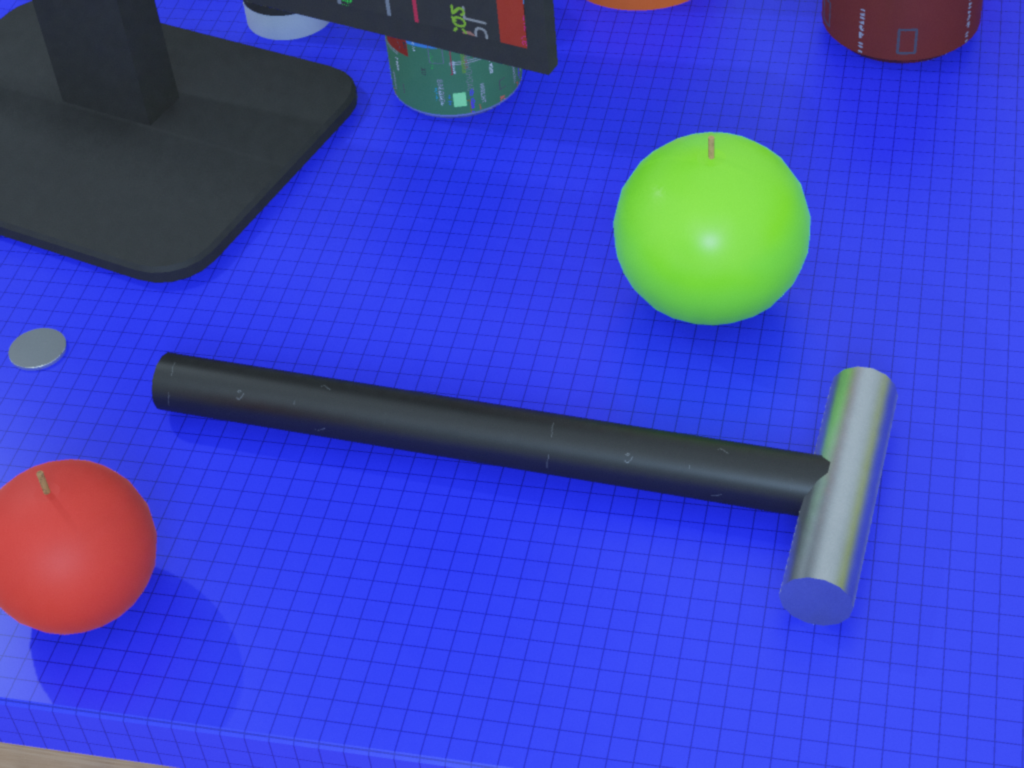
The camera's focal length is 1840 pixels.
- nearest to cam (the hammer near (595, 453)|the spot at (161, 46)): hammer near (595, 453)
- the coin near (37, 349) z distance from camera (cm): 81.1
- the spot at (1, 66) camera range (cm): 95.8
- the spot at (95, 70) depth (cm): 90.1
